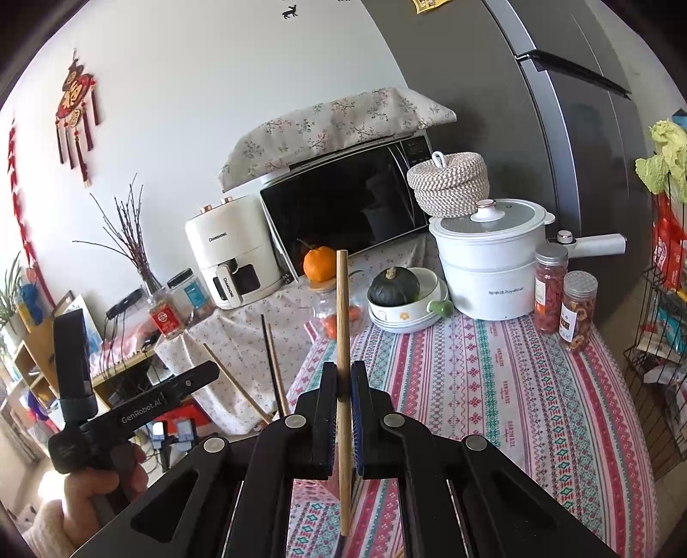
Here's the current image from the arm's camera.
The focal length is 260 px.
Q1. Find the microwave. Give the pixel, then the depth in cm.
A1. (344, 202), 61 centimetres

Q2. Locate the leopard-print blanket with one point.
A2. I can't tell, because I don't see any leopard-print blanket.

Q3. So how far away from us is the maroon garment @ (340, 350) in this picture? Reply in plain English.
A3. I can't spot any maroon garment.

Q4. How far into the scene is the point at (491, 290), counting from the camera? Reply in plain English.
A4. The camera sees the point at (491, 290) at a depth of 39 centimetres.

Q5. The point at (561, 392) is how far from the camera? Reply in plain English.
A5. From where the picture was taken, the point at (561, 392) is about 26 centimetres away.

